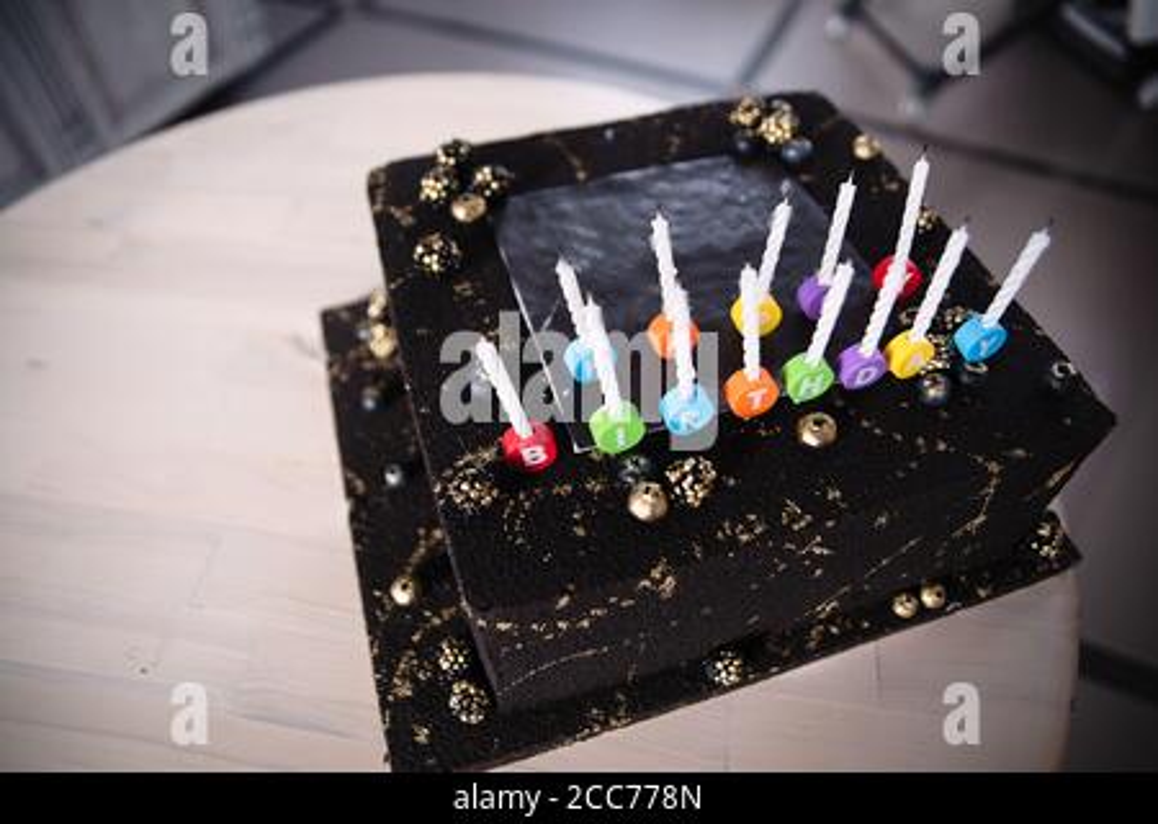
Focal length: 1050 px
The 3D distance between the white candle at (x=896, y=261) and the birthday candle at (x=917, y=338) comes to 0.030 metres.
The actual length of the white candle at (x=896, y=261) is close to 0.058 metres.
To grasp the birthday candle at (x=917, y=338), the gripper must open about 0.005 metres.
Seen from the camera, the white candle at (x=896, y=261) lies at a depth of 0.305 metres.
